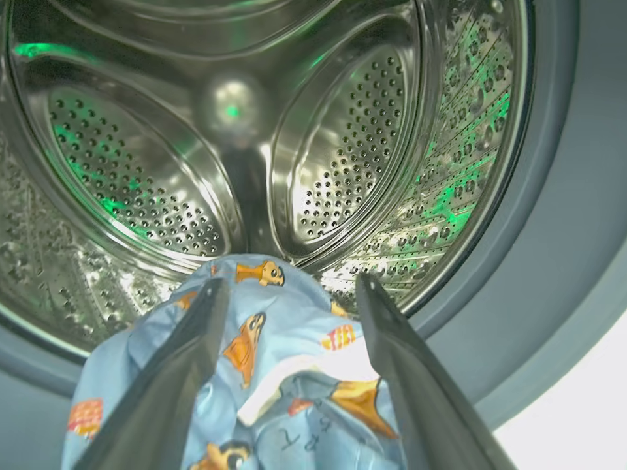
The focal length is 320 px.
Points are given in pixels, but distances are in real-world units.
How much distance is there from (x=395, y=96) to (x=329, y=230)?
0.212 m

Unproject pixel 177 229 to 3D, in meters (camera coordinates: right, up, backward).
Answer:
(-0.190, 0.008, -0.444)

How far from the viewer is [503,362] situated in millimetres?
155

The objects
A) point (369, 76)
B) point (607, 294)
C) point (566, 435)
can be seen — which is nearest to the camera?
point (607, 294)

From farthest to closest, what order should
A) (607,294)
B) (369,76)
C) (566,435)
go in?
(369,76)
(566,435)
(607,294)

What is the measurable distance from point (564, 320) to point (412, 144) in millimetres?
365

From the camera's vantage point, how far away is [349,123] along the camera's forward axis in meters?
0.440

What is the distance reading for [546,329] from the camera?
0.463 ft

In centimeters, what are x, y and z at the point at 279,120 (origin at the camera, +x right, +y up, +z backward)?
(-4.5, 15.1, -41.9)

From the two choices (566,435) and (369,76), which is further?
(369,76)

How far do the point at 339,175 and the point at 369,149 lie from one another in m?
0.055

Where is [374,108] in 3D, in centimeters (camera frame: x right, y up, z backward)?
(8.3, 17.3, -43.7)

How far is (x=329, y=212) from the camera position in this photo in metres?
0.491

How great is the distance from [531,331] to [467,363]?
37 millimetres

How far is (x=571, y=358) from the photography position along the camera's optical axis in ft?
0.435

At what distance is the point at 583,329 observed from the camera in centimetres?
12.9

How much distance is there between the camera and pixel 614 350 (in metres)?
0.140

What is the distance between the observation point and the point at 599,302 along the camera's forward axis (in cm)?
12.6

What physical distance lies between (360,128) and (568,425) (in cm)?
38.0

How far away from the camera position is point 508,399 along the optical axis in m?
0.148

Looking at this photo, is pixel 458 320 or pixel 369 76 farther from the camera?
pixel 369 76

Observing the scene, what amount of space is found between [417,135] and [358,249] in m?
0.179
